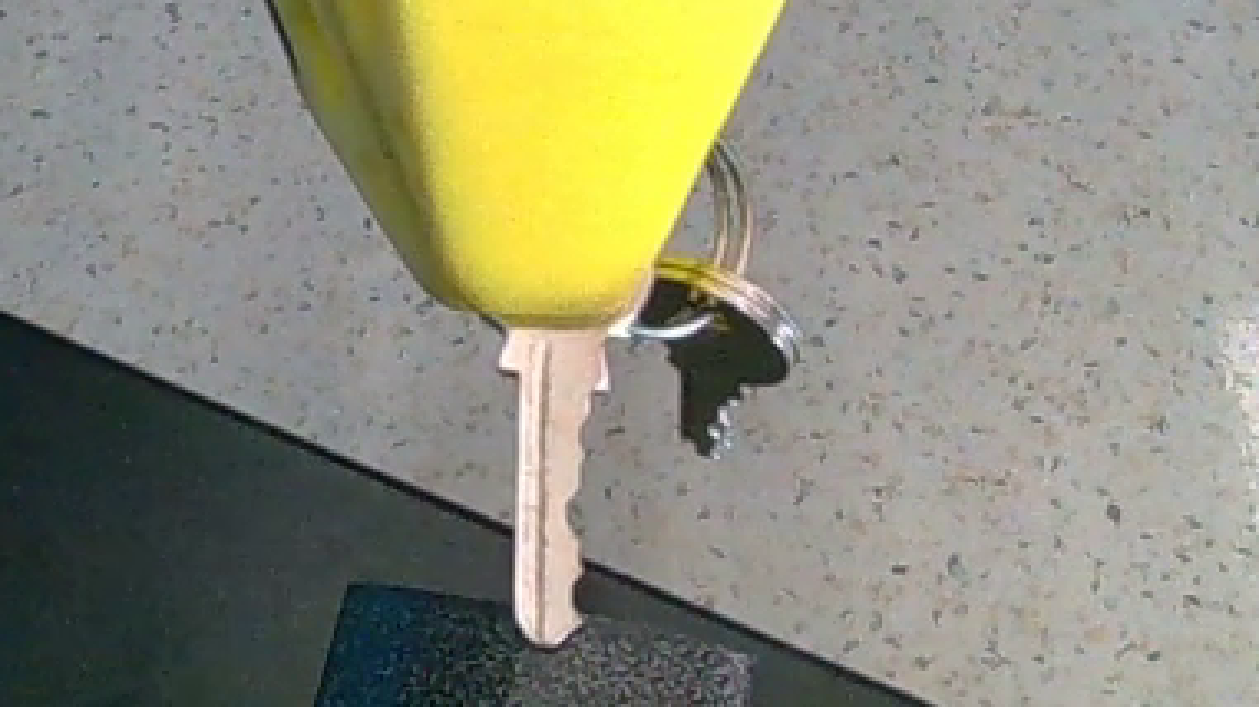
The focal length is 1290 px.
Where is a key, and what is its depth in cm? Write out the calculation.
Location: (560, 365)
Endpoints: (553, 332), (553, 645)
Span in pixels = 645 - 332 = 313 px
Real span ≈ 2.4 cm
Depth = focal length * real span / span in pixels = 1290 * 2.4 / 313 = 9.9 cm
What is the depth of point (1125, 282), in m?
0.299
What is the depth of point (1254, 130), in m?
0.312
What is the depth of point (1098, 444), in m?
0.284
